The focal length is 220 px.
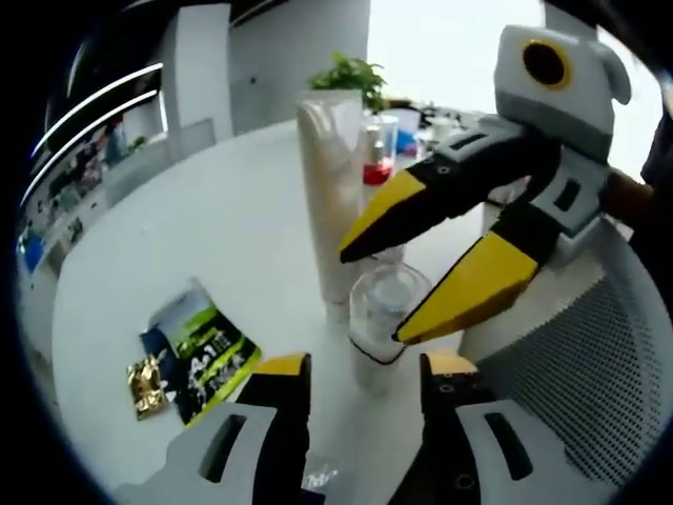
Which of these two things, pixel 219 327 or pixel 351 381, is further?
pixel 219 327

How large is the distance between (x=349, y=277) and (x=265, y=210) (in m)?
0.257

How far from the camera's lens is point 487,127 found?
9.7cm

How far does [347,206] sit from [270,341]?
0.471ft

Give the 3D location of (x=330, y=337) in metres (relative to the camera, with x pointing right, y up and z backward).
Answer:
(-0.025, -0.072, -0.196)

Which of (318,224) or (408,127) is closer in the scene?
(318,224)

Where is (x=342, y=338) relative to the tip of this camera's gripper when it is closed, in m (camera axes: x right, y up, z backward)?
(-0.012, -0.022, -0.071)

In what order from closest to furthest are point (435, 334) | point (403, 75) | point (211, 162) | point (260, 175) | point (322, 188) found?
1. point (435, 334)
2. point (322, 188)
3. point (260, 175)
4. point (211, 162)
5. point (403, 75)

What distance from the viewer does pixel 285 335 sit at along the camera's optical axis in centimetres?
19.4

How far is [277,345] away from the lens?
18.5 centimetres

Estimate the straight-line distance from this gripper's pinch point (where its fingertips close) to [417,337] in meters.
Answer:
0.068

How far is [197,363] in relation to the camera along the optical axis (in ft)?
0.514

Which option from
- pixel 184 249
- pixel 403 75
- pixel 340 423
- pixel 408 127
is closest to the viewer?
pixel 340 423

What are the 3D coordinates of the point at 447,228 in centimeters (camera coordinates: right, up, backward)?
(13.8, 4.7, -32.4)

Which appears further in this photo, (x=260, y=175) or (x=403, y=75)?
(x=403, y=75)

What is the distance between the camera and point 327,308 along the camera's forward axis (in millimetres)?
207

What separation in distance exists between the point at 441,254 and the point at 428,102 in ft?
4.920

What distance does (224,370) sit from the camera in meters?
0.158

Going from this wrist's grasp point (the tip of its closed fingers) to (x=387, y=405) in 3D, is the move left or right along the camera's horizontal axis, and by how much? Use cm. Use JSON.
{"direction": "right", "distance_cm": 2.6}

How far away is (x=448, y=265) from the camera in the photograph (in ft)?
0.872

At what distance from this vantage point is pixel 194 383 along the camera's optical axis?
0.466 feet

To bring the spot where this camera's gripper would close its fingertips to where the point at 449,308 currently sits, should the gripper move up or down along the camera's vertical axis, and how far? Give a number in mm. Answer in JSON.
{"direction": "up", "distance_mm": 36}

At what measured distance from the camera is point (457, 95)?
5.013ft

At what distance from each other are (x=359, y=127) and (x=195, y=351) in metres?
0.242

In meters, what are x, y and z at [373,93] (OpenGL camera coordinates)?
(0.066, 0.693, -0.746)

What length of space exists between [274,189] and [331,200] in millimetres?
346

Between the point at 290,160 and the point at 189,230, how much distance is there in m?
0.337
